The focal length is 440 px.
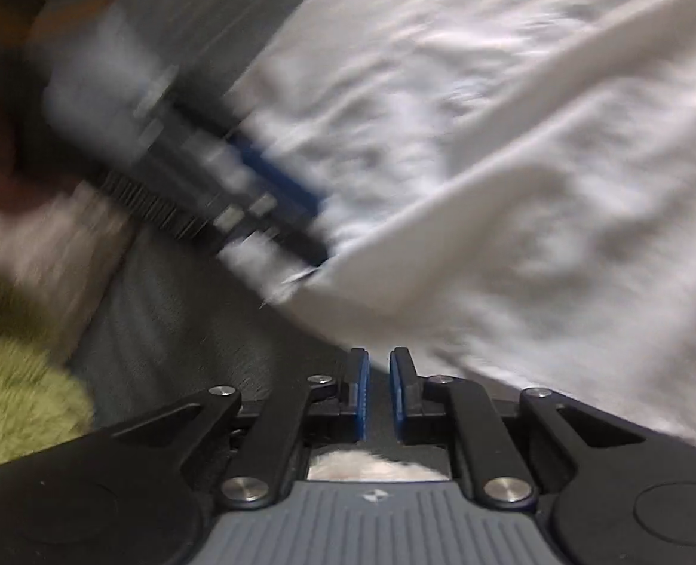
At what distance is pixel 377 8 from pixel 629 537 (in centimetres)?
33.9

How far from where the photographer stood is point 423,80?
0.241 m

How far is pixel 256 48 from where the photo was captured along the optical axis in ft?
1.042

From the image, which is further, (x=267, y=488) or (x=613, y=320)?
(x=613, y=320)

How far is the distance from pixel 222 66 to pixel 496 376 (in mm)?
312

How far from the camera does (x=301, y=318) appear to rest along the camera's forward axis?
22.0 centimetres

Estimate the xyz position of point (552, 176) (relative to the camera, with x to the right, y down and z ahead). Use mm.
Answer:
(95, -50, 188)

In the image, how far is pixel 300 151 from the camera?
25.3cm

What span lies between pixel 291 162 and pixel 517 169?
0.127 m

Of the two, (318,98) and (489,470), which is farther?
(318,98)

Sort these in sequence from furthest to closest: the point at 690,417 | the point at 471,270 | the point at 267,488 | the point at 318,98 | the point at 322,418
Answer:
the point at 318,98 > the point at 471,270 > the point at 690,417 > the point at 322,418 > the point at 267,488

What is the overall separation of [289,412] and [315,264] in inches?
5.32

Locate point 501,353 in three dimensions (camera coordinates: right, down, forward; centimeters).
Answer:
(6.2, 2.9, 17.1)

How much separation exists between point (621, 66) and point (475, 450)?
0.233 metres

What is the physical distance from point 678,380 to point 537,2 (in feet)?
0.814

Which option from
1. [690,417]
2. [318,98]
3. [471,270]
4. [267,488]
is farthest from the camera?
[318,98]

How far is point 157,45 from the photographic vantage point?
391mm

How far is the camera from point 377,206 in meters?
0.219

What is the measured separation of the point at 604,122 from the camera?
0.187 metres

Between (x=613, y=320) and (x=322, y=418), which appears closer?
(x=322, y=418)

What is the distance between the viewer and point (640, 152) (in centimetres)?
17.3

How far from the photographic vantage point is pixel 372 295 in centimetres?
20.4

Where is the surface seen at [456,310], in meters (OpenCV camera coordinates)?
(0.046, 0.012, 0.186)
